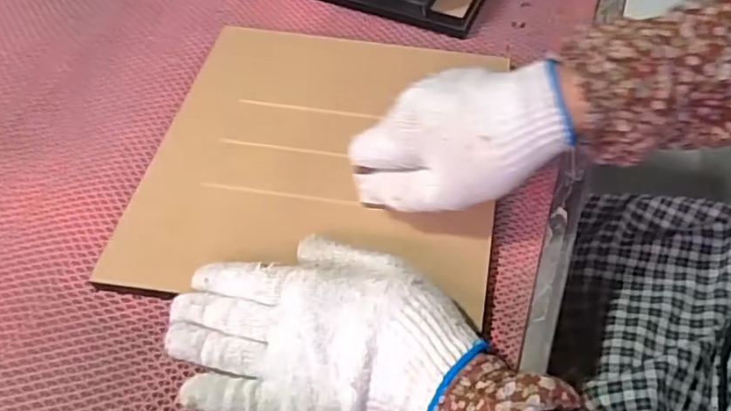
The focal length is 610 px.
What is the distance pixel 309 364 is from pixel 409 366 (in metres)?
0.055

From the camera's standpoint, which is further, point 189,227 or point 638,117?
point 189,227

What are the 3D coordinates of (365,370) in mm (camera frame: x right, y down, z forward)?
(1, 85, 325)

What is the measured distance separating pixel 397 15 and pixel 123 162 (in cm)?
25.1

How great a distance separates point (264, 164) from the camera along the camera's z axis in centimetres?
45.1

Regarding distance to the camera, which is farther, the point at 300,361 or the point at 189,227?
the point at 189,227

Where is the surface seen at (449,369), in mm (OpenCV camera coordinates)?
(43, 82, 308)

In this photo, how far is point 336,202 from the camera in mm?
429

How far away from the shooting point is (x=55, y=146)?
0.488 metres

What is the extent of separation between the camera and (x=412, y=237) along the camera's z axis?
0.407 meters

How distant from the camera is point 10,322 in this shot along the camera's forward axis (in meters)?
0.412

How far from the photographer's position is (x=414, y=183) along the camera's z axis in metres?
0.369

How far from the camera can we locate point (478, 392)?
29.6 centimetres

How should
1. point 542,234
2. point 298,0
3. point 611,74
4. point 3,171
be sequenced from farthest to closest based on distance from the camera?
1. point 298,0
2. point 3,171
3. point 542,234
4. point 611,74

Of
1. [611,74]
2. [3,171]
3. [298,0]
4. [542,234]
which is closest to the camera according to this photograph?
[611,74]

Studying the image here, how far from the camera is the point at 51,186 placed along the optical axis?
1.537 feet

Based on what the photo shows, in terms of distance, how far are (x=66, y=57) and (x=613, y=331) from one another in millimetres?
495

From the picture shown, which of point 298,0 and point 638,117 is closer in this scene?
point 638,117

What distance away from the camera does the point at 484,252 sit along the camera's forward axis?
39.9cm

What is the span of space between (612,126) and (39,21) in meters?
0.489

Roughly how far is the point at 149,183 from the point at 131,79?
0.128m

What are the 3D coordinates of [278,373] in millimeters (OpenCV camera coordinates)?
(-45, 90, 344)

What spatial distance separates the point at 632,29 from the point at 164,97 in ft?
1.176
